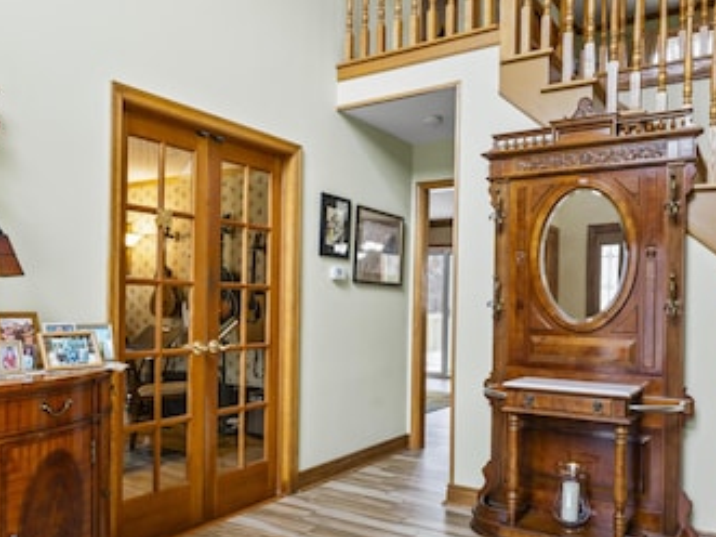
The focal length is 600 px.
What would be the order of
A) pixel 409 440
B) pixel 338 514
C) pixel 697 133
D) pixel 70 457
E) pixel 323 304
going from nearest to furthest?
pixel 70 457 < pixel 697 133 < pixel 338 514 < pixel 323 304 < pixel 409 440

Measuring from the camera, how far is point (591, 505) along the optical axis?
279 cm

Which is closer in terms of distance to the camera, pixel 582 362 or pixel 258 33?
pixel 582 362

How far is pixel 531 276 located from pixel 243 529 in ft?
6.54

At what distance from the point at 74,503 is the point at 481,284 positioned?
230 cm

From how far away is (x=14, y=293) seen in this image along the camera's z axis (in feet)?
7.67

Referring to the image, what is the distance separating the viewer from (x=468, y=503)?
3.34m

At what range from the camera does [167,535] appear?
2924mm

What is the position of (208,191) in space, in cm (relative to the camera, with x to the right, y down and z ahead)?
(-79, -40, 323)

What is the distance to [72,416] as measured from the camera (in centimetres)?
202

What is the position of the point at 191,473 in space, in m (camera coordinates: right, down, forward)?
(-0.86, 1.07, 3.09)

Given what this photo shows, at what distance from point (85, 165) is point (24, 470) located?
1322mm

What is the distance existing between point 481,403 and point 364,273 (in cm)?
132

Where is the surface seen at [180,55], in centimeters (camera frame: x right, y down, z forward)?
(-87, -104, 304)

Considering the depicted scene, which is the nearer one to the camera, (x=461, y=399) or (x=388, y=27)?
(x=461, y=399)

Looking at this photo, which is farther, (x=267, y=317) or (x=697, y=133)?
(x=267, y=317)

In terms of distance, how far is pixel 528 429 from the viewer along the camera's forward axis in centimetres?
298

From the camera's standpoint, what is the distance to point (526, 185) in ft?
10.5

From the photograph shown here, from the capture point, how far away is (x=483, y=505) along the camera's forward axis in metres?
3.03

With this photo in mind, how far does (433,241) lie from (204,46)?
6.23 meters

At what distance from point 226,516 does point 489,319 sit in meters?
1.83

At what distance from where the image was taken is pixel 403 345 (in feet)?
15.4

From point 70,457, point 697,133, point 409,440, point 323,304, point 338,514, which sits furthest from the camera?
point 409,440
